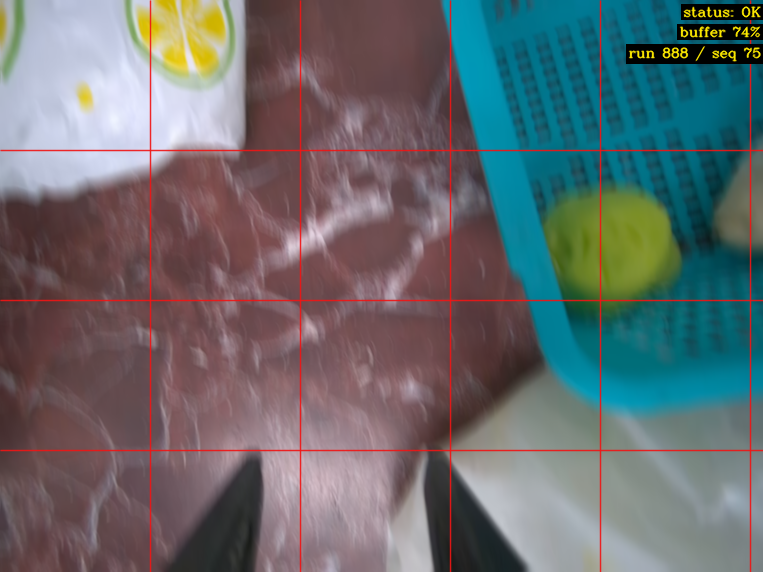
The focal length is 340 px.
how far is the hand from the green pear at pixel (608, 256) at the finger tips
176 millimeters

